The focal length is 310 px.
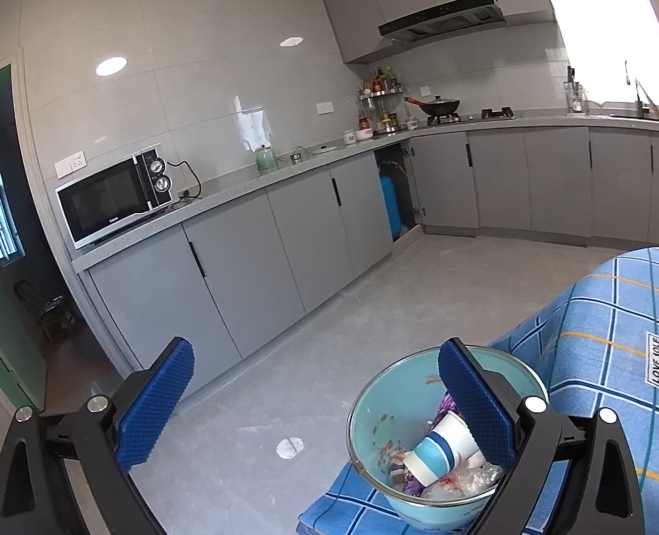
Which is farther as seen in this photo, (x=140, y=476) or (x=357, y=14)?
(x=357, y=14)

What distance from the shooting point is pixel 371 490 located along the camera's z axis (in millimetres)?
400

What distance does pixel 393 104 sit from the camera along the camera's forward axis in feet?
8.134

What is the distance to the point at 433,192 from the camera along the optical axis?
6.876ft

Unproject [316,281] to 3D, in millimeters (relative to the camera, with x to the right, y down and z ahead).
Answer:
(-67, 72, 1561)

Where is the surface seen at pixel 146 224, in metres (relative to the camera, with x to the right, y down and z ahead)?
(-0.637, -0.145, 0.923)

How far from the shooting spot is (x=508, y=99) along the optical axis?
1.785 metres

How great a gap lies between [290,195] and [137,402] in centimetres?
135.8

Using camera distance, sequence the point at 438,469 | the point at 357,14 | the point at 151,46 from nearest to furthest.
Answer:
the point at 438,469 < the point at 151,46 < the point at 357,14

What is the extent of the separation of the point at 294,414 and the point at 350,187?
1176 millimetres

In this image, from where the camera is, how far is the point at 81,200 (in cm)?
85.6

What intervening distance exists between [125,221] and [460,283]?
1654mm

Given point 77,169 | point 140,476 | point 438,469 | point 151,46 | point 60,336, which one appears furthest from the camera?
point 60,336

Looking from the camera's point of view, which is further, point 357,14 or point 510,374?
point 357,14

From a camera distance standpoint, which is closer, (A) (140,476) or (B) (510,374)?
(B) (510,374)

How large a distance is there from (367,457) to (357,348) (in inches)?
41.26

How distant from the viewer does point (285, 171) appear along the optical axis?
1.304 meters

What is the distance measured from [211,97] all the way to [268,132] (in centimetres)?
46.5

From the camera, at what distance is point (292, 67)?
6.294ft

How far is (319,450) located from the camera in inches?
35.08

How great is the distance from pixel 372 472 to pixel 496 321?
114.7 cm

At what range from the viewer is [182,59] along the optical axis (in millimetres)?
1375

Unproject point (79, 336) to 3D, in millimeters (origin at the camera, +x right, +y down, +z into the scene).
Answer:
(-2282, 673, 2057)
